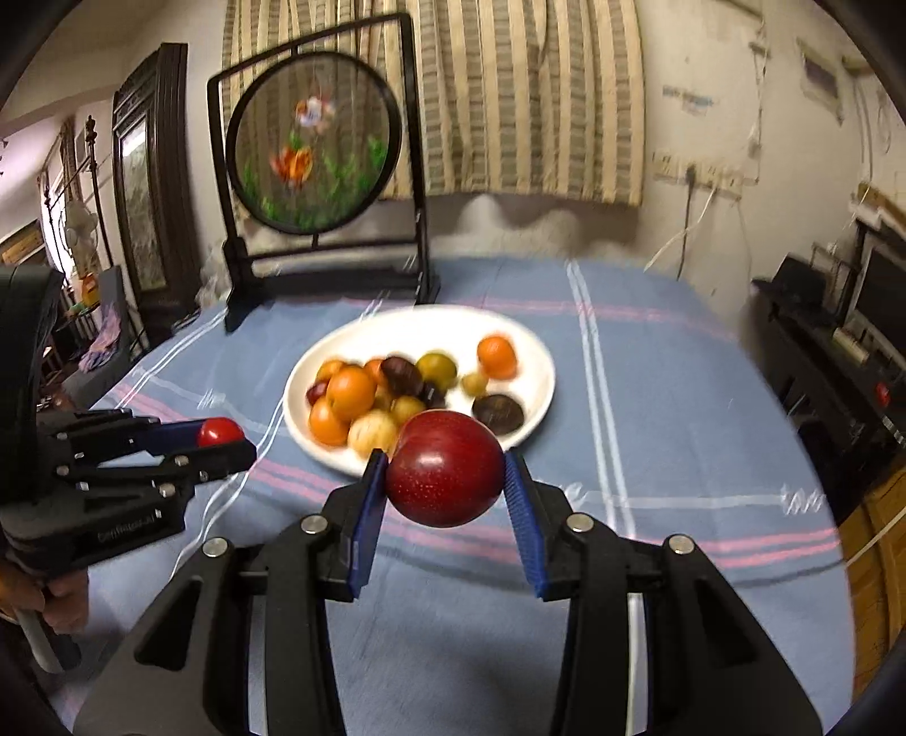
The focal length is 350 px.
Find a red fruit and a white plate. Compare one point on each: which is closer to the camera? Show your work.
Red fruit: pixel (445, 471), depth ~ 10.4 cm
White plate: pixel (413, 330), depth ~ 41.8 cm
Compare the depths: 10.4 < 41.8
Closer: red fruit
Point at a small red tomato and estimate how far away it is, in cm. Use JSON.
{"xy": [218, 430], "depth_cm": 15.6}
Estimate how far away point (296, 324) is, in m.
0.488
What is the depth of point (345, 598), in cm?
6.3
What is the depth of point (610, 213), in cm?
92.3
